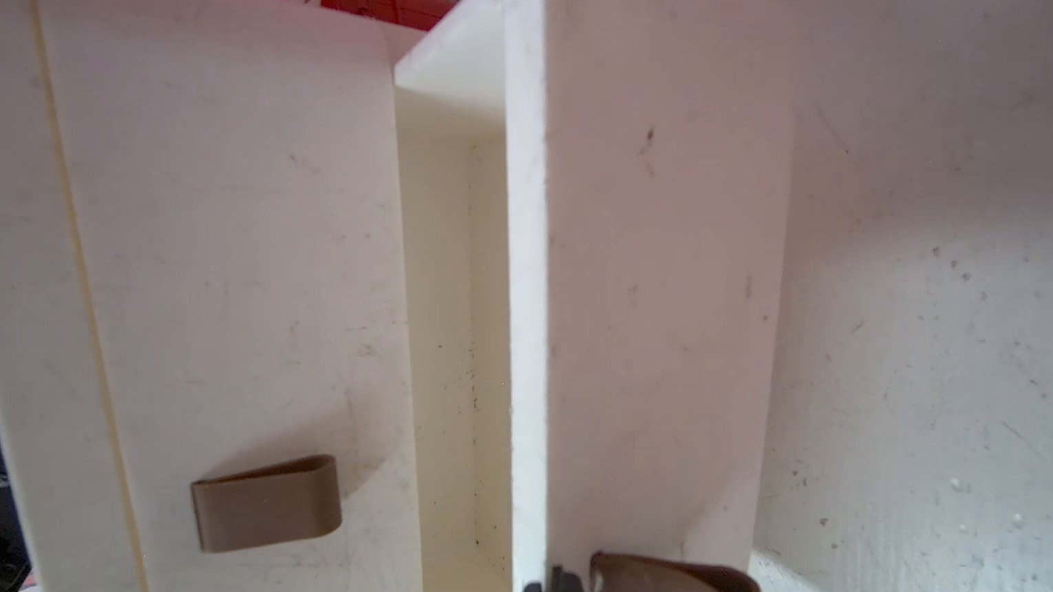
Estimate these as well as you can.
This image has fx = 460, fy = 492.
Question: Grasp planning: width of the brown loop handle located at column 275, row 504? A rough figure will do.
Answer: 2 centimeters

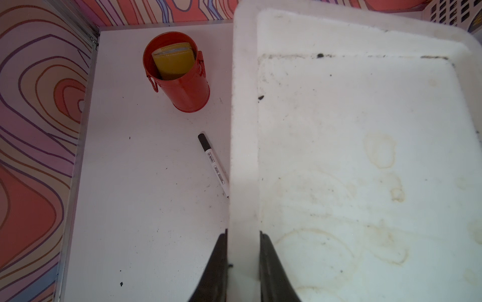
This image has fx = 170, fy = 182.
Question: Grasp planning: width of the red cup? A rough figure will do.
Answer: 10 centimeters

